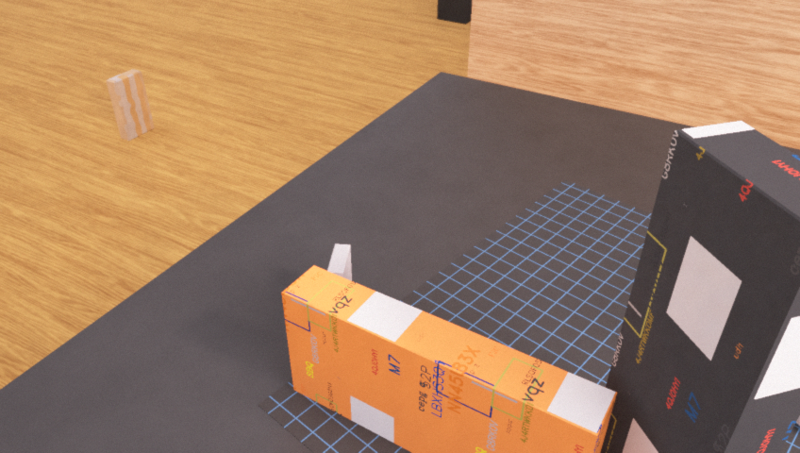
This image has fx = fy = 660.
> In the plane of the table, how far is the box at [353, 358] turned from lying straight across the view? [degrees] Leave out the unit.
32
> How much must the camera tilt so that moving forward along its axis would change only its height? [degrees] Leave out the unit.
55
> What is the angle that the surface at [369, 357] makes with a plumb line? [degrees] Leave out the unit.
0
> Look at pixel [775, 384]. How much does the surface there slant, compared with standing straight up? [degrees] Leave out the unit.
0
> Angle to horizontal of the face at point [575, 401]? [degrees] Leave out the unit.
0
